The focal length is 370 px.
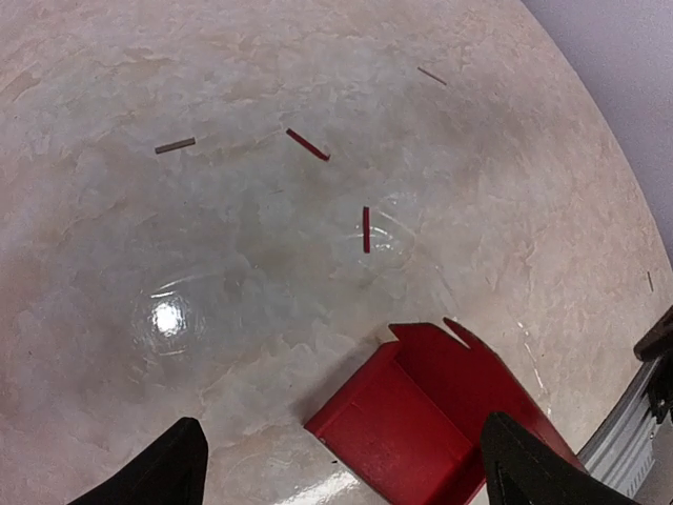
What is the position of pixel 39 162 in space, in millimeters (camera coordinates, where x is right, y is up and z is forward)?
(-220, 67, 207)

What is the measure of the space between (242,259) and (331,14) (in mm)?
282

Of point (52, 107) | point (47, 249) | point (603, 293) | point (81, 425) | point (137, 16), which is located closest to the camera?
point (81, 425)

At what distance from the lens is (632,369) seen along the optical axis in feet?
1.140

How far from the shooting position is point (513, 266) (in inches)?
12.42

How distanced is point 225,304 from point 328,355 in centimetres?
7.5

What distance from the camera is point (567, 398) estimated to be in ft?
0.975

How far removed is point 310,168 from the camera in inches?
10.84

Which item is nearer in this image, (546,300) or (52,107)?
(52,107)

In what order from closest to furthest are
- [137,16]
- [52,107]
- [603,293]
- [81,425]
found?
[81,425] → [52,107] → [137,16] → [603,293]

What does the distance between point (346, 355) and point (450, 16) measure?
449 mm

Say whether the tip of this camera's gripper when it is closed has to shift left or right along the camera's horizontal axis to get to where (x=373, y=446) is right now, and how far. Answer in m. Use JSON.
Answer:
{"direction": "right", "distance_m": 0.023}

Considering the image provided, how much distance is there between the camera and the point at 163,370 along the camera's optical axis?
20.3 cm

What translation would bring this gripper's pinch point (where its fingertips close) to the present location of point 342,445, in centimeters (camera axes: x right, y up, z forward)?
(0.2, -7.6, 13.0)

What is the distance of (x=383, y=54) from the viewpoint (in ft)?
1.124

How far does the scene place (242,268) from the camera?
0.780 ft

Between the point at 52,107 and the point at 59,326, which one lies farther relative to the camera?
the point at 52,107

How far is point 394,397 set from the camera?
24.4 cm

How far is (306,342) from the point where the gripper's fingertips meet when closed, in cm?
14.5

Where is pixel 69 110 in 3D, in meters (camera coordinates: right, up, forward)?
(-0.210, 0.112, 0.224)

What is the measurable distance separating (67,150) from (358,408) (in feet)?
0.913

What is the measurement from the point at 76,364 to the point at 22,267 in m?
0.077

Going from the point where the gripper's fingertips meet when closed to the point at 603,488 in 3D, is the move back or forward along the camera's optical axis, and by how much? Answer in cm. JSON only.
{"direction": "back", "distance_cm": 4.5}

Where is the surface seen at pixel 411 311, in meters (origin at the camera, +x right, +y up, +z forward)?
(0.054, -0.043, 0.268)

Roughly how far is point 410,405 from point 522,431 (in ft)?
0.590

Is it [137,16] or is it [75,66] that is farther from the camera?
[137,16]

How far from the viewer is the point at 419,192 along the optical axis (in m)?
0.302
